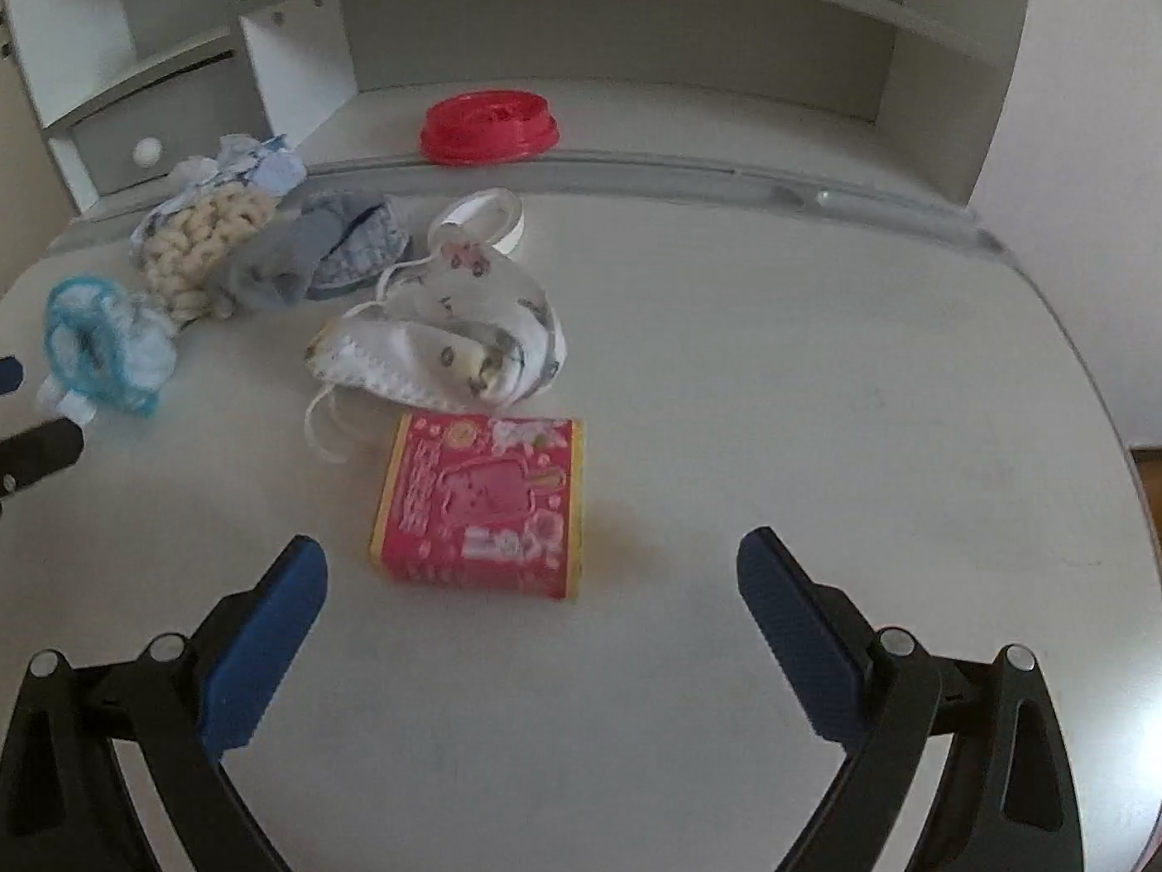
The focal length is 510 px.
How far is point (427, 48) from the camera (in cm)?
34.9
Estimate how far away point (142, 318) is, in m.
0.153
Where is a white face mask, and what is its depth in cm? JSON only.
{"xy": [441, 345], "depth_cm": 14.6}
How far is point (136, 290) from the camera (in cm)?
21.8
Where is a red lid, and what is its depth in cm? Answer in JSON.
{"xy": [488, 123], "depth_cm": 24.8}
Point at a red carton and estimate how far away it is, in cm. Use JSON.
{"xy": [482, 507], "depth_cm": 11.8}
